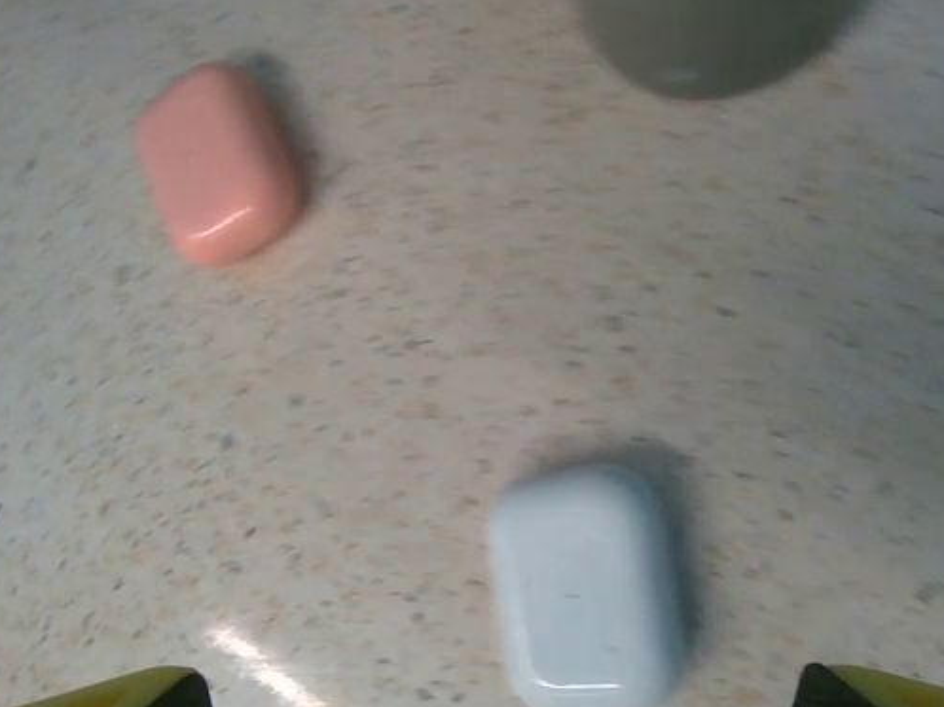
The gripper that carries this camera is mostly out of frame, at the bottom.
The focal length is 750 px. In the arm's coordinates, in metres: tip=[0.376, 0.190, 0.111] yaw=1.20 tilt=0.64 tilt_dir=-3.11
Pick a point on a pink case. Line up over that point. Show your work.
Pink case: pixel (220, 173)
Where the gripper would land: (601, 620)
Error right in the image ≈ -0.107 m
Error up in the image ≈ 0.124 m
Image right, in the arm's axes = (cos(yaw), sin(yaw)) = (cos(1.20), sin(1.20)) = (0.362, 0.932)
Image up, in the arm's axes = (-sin(yaw), cos(yaw)) = (-0.932, 0.362)
Move = error right × image right + error up × image up = -0.107 × (0.362, 0.932) + 0.124 × (-0.932, 0.362) = (-0.154, -0.055) m
New position = tip + move = (0.376, 0.190) + (-0.154, -0.055) = (0.222, 0.135) m
Distance to move = √((-0.154)² + (-0.055)²) = 0.164 m
Lined up before moving (within 0.02 m)? 0.164 ≥ 0.02, so no
